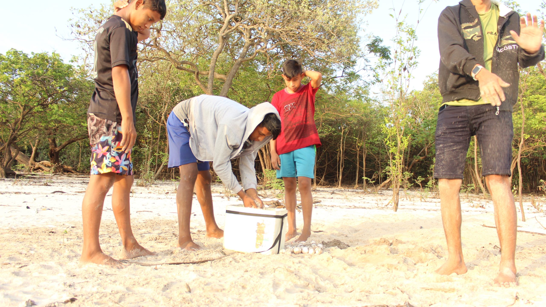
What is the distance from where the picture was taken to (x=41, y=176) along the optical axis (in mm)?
10133

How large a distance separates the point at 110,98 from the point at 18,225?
211 cm

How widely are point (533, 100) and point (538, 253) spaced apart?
30.5 ft

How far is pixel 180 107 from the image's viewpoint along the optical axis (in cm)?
296

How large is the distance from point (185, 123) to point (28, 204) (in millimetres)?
3293

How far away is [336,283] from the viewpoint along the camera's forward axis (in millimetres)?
2055

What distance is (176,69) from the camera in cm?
1003

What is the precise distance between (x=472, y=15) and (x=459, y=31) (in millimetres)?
164

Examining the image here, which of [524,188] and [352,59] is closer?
[352,59]

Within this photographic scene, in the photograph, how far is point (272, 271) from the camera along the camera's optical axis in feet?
6.97

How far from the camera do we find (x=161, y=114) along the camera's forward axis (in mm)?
9938

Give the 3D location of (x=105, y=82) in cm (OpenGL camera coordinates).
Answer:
(-108, 46, -226)

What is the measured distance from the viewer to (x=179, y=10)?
8.67 meters

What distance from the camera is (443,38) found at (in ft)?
7.32

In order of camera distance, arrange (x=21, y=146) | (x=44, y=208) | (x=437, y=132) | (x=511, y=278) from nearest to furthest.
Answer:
(x=511, y=278) → (x=437, y=132) → (x=44, y=208) → (x=21, y=146)

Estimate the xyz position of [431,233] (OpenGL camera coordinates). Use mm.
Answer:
(1686, -846, -3727)

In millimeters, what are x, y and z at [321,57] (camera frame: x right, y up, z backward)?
(1208, 2418, -8812)

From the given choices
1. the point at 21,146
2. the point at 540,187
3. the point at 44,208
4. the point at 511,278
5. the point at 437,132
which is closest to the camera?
the point at 511,278

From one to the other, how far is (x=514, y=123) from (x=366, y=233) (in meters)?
8.75

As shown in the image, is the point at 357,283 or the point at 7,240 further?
the point at 7,240

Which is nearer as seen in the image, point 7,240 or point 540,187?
point 7,240

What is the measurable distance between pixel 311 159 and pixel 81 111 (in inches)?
363

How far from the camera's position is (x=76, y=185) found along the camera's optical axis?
8.05 metres
